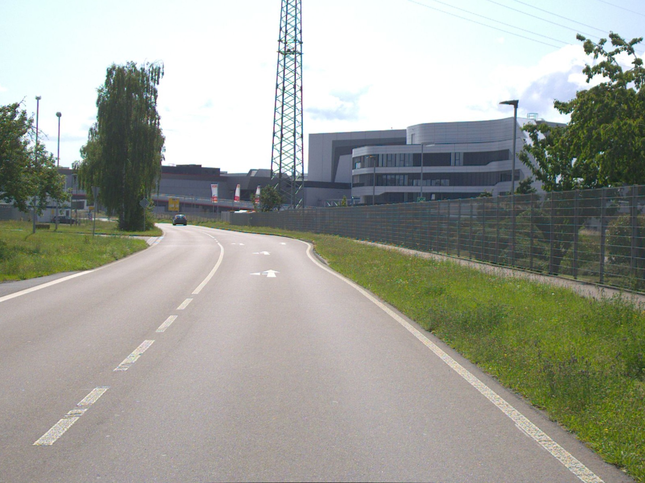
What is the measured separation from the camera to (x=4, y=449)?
9.05 m

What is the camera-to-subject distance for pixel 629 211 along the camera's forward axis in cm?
2880

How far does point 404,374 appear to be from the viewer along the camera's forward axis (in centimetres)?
1345

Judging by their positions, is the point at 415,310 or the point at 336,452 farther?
the point at 415,310

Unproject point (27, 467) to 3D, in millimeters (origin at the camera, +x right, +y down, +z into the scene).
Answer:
(-1779, 1354, 8322)

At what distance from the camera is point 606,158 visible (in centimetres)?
3413

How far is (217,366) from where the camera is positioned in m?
13.9

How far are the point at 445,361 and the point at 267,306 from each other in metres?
8.77

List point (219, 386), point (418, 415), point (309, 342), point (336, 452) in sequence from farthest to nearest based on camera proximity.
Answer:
point (309, 342) > point (219, 386) > point (418, 415) > point (336, 452)

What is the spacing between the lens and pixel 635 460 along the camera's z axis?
8.51 metres

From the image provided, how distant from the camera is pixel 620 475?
816cm

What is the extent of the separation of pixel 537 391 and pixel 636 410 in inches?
69.2

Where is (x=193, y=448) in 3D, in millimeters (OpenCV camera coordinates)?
(-858, 1374, 9187)

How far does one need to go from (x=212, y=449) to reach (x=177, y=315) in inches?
474

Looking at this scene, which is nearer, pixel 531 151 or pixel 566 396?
pixel 566 396

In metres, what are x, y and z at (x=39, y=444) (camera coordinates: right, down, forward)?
(-1.87, 1.34, 9.13)

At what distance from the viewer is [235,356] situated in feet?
49.2

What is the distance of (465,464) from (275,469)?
1170 millimetres

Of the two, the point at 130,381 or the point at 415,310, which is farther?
the point at 415,310

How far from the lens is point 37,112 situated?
45362mm

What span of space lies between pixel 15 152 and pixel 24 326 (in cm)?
2813

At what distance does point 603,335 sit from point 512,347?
1998 millimetres

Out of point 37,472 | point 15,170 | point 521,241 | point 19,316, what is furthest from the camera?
point 15,170
